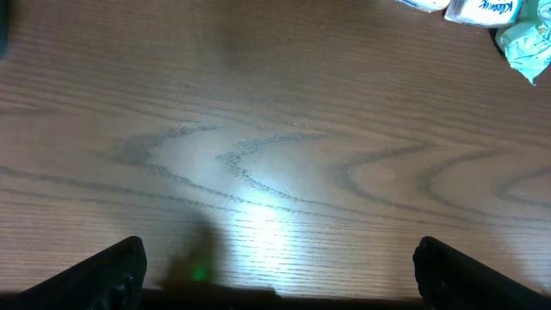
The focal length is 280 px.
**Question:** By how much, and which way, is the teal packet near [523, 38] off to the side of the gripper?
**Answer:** right: 0.218 meters

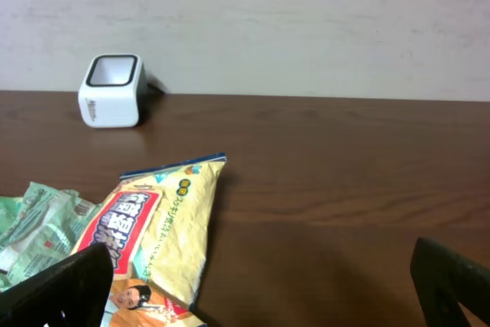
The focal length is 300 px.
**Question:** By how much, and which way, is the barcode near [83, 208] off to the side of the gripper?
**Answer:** left: 0.175 meters

